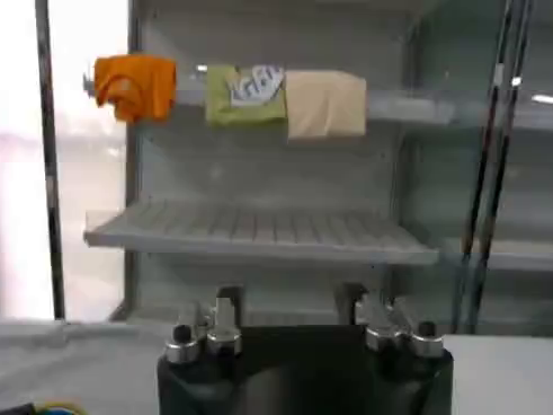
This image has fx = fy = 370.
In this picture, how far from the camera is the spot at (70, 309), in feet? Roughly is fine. 3ft
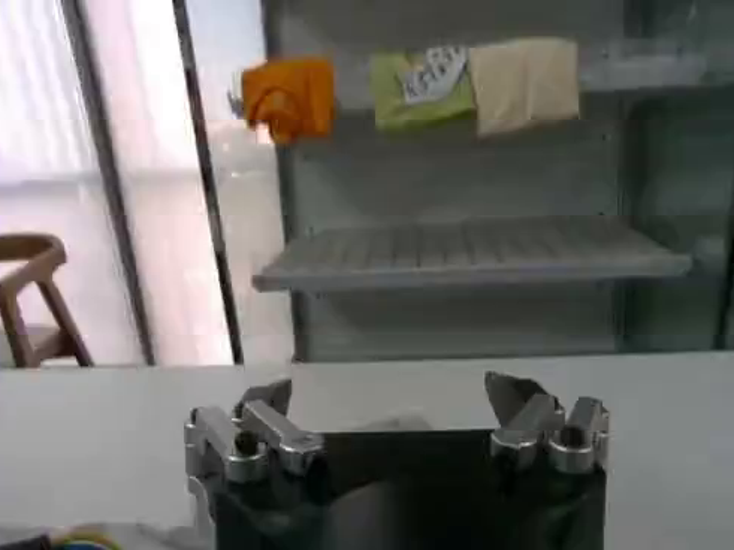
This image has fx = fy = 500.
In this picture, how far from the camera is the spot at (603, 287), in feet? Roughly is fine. 4ft
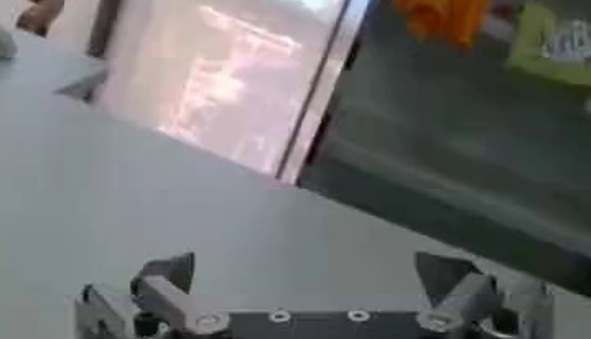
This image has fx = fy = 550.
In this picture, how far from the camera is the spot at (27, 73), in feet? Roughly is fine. 2ft
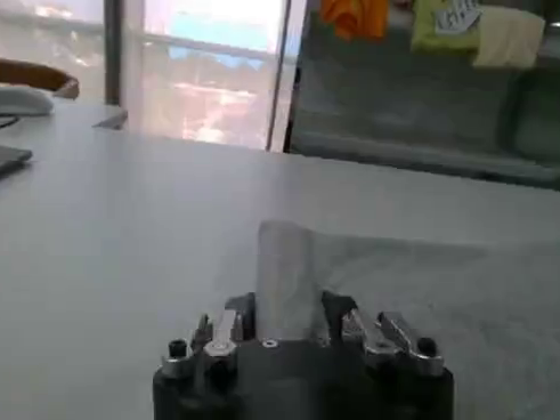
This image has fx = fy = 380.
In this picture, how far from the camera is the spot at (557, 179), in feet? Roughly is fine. 4ft
